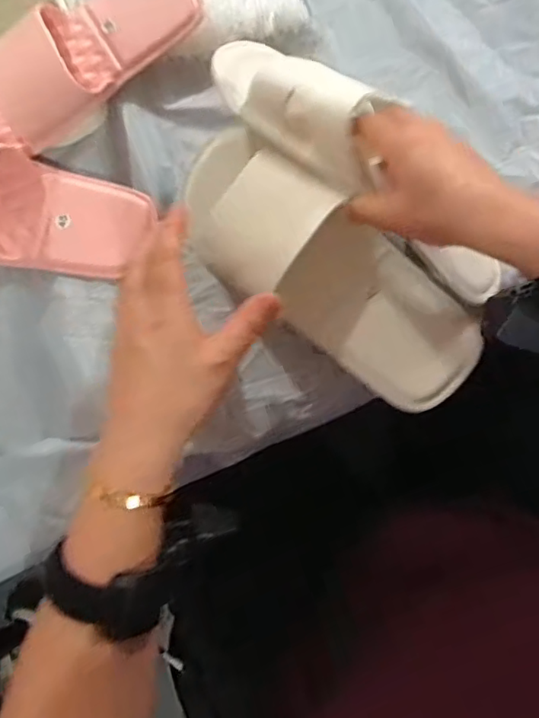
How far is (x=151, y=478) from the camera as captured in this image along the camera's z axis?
0.351 metres

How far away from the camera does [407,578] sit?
0.586m

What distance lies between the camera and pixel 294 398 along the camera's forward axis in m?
0.475

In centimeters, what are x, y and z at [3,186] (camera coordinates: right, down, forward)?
(-22.1, -14.7, 48.8)

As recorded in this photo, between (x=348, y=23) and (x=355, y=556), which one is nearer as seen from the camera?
(x=348, y=23)

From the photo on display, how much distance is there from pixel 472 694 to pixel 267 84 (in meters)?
0.556

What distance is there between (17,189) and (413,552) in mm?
495

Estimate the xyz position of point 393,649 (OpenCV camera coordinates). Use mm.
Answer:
(118, 263, 572)

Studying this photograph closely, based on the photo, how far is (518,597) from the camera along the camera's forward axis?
560 millimetres

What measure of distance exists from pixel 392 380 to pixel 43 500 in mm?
288

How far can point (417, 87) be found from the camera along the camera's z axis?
18.97 inches

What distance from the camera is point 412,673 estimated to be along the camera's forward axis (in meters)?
0.567

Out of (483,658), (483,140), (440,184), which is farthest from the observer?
(483,658)

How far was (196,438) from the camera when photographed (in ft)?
1.568

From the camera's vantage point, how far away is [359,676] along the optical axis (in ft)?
1.853

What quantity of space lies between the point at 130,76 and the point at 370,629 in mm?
551

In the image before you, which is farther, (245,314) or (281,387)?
(281,387)

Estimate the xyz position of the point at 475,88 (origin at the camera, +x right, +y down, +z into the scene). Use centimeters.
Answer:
(18.7, -24.6, 47.4)

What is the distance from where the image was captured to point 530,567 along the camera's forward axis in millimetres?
561

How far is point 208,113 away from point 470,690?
22.63 inches

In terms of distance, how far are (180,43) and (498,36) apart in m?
0.297

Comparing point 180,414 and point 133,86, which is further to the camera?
point 133,86

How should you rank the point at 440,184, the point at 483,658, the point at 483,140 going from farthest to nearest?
the point at 483,658 > the point at 483,140 > the point at 440,184
